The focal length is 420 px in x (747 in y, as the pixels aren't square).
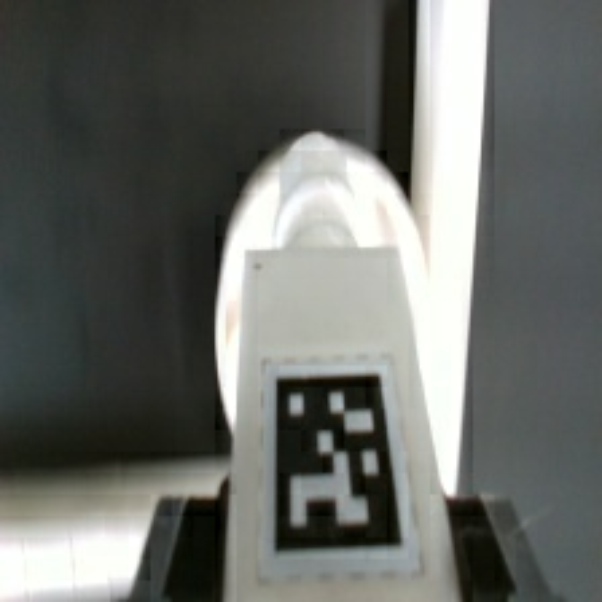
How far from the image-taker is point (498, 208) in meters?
0.23

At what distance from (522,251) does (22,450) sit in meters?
0.27

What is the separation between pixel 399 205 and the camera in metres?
0.19

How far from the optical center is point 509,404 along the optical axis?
0.828 feet

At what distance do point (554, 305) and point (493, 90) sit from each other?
83mm

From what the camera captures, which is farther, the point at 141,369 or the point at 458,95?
the point at 141,369

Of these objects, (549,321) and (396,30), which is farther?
(549,321)

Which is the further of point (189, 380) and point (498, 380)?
point (498, 380)

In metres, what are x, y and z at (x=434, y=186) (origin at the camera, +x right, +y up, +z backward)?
(0.060, 0.029, -0.197)

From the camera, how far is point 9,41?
18.6 centimetres

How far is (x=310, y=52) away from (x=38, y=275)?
14.2cm

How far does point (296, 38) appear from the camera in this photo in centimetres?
20.5

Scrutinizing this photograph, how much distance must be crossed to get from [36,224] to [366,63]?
16.3 cm

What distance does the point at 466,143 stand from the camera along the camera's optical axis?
7.63 inches

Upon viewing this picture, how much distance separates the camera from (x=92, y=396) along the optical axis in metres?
0.21

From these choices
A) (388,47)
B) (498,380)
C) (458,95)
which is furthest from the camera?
(498,380)

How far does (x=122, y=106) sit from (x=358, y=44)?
114 millimetres

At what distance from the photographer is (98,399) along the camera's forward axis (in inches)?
8.41

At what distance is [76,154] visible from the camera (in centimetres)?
19.6

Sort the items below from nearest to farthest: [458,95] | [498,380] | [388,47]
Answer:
[458,95] < [388,47] < [498,380]

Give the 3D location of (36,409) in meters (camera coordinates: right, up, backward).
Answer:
(-0.132, -0.031, -0.209)

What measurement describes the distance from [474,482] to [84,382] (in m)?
0.22

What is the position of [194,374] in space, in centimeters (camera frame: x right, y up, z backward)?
(-5.7, -2.3, -21.9)
